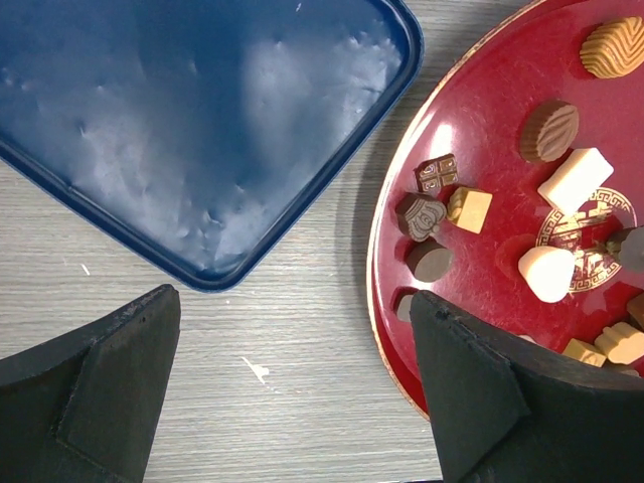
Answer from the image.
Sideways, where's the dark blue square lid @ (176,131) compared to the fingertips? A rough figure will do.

Compared with the fingertips, the dark blue square lid @ (176,131) sits off to the side by 0.06m to the left.

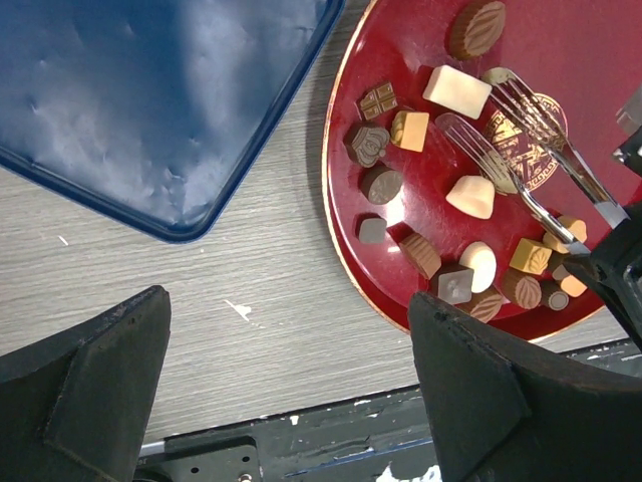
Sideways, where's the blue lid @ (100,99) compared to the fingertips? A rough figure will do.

Compared with the fingertips, the blue lid @ (100,99) sits off to the side by 0.10m to the left.

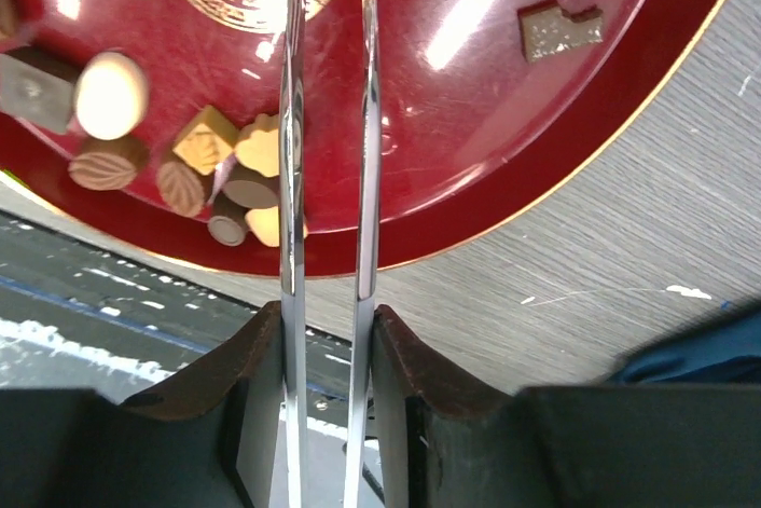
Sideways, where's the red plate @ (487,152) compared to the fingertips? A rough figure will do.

Compared with the fingertips, the red plate @ (487,152) sits off to the side by 0.07m to the right.

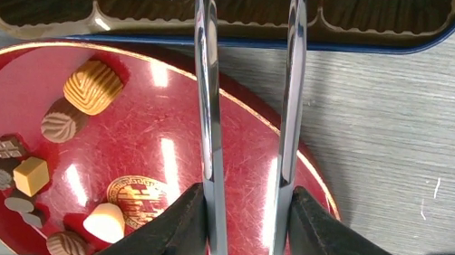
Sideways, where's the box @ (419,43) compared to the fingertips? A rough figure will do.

Compared with the fingertips, the box @ (419,43) sits off to the side by 0.06m to the right.

